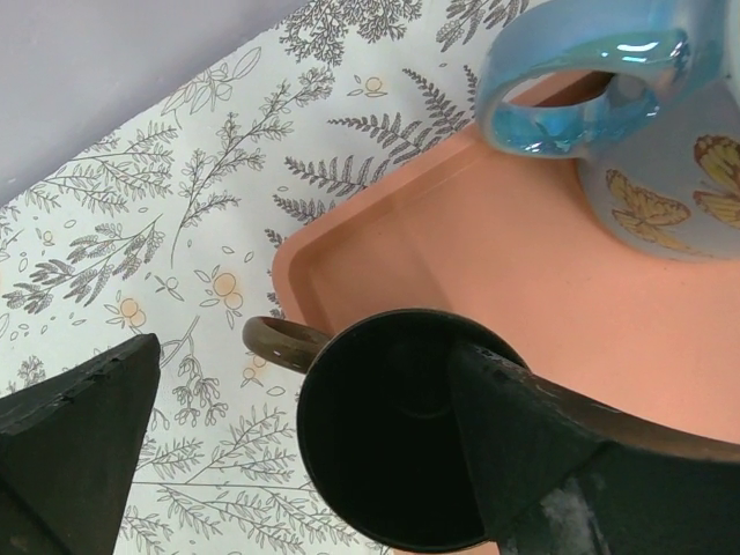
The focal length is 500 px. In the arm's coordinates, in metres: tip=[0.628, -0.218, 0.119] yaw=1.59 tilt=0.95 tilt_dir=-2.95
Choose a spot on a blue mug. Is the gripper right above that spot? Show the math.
Blue mug: at (681, 147)
Spot straight below the gripper: (301, 344)
Gap right in the picture ≈ 0.099 m
Gap up in the picture ≈ 0.051 m
Picture right, in the arm's axes = (cos(yaw), sin(yaw)) = (cos(1.59), sin(1.59)) = (-0.019, 1.000)
Picture up, in the arm's axes = (-sin(yaw), cos(yaw)) = (-1.000, -0.019)
Move = gap right * picture right + gap up * picture up = 0.099 * (-0.019, 1.000) + 0.051 * (-1.000, -0.019) = (-0.053, 0.098) m
Goal = tip + move = (0.628, -0.218) + (-0.053, 0.098) = (0.575, -0.120) m
Length of the move = sqrt((-0.053)^2 + 0.098^2) = 0.111 m
Lined up (within 0.02 m)? 0.111 >= 0.02, so no
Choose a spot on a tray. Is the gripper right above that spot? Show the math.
Tray: at (470, 237)
Spot straight below the gripper: (301, 344)
Gap right in the picture ≈ 0.056 m
Gap up in the picture ≈ 0.043 m
Picture right, in the arm's axes = (cos(yaw), sin(yaw)) = (cos(1.59), sin(1.59)) = (-0.019, 1.000)
Picture up, in the arm's axes = (-sin(yaw), cos(yaw)) = (-1.000, -0.019)
Move = gap right * picture right + gap up * picture up = 0.056 * (-0.019, 1.000) + 0.043 * (-1.000, -0.019) = (-0.044, 0.055) m
Goal = tip + move = (0.628, -0.218) + (-0.044, 0.055) = (0.584, -0.163) m
Length of the move = sqrt((-0.044)^2 + 0.055^2) = 0.070 m
Lined up (within 0.02 m)? 0.070 >= 0.02, so no
